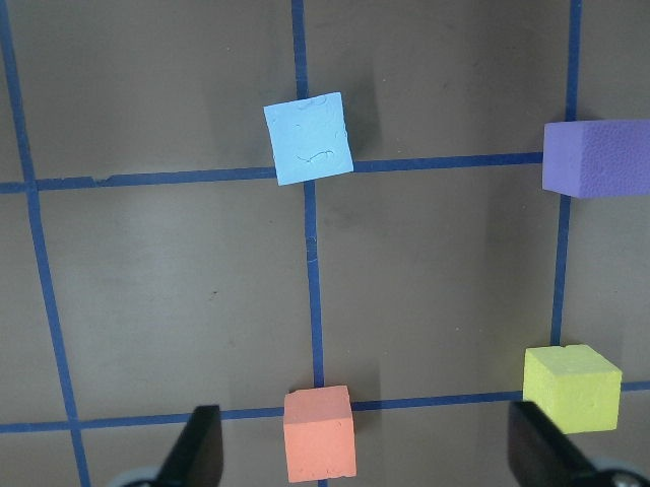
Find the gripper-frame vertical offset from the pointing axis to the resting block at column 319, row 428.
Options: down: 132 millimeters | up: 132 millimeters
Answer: down: 132 millimeters
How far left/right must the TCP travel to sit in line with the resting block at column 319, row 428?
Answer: left: 19 millimeters
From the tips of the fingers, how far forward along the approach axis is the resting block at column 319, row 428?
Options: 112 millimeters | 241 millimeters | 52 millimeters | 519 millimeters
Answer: 241 millimeters
